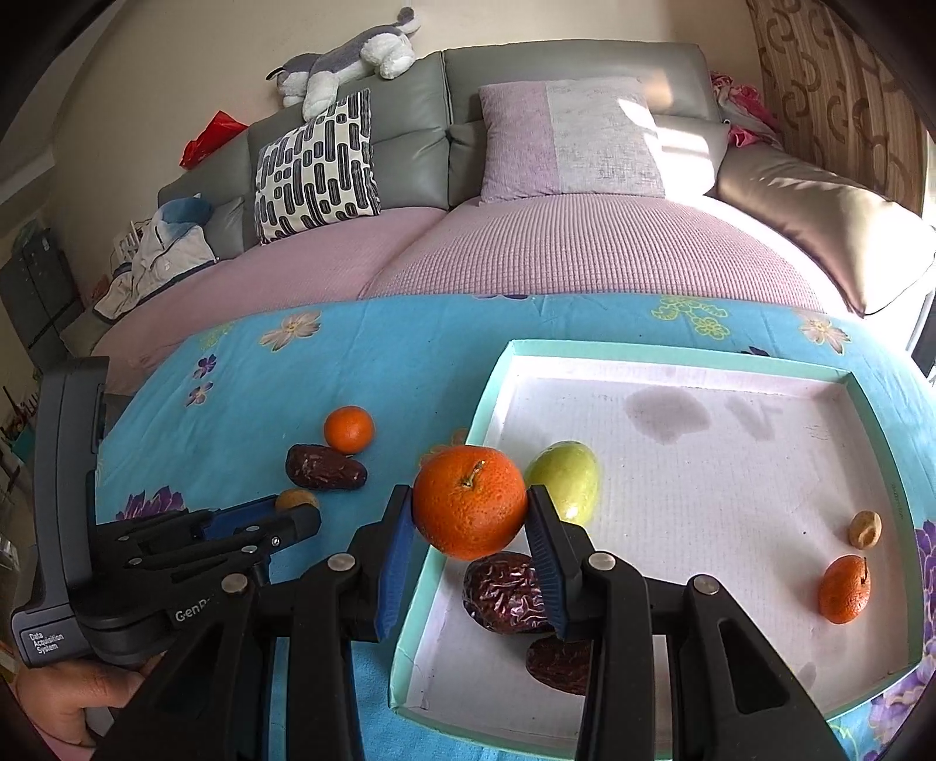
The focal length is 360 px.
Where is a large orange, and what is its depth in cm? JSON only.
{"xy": [469, 492], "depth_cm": 10.5}
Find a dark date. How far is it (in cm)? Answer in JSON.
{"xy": [313, 466], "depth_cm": 21.0}
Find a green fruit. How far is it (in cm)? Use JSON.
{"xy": [567, 469], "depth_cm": 15.6}
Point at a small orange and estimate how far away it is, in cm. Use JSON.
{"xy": [349, 426], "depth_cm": 23.2}
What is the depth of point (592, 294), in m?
0.334
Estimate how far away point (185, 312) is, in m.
0.638
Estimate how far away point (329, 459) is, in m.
0.215
